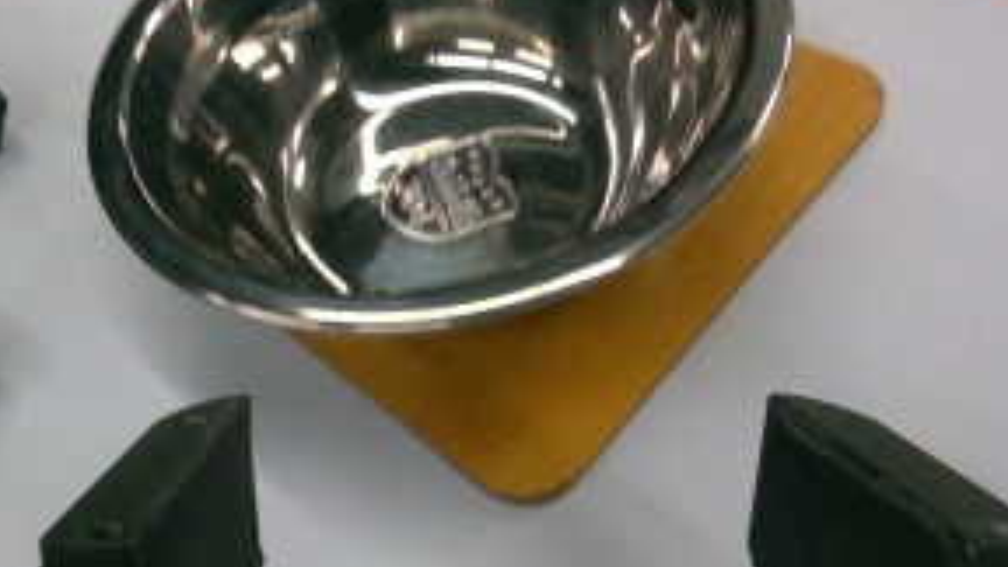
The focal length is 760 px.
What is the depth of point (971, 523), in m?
0.066
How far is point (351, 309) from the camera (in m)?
0.121
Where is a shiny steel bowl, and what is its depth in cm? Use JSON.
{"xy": [397, 152], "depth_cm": 19.4}
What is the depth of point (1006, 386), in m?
0.149
